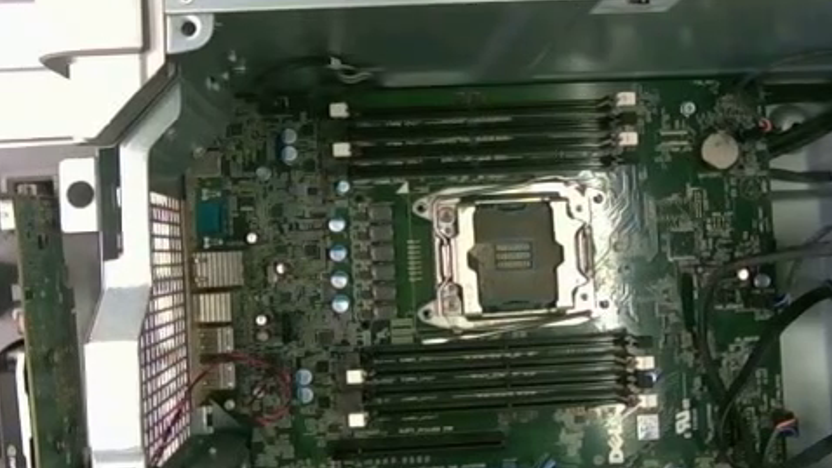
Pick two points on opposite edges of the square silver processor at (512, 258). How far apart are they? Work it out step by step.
Actual span ≈ 7.0 cm
Edge pixels: (506, 187), (518, 321)
Span in the image = √((518 - 506)² + (321 - 187)²) = 135 px
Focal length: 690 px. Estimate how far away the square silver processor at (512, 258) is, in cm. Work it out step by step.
Distance from the camera = focal length × actual span / span in the image = 690 × 7.0 / 135 = 35.8 cm
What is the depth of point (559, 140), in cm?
36.1
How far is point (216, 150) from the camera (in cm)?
33.6
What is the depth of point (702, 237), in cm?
36.4
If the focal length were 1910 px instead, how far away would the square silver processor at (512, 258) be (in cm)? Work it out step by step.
Distance from the camera = focal length × actual span / span in the image = 1910 × 7.0 / 135 = 99.0 cm
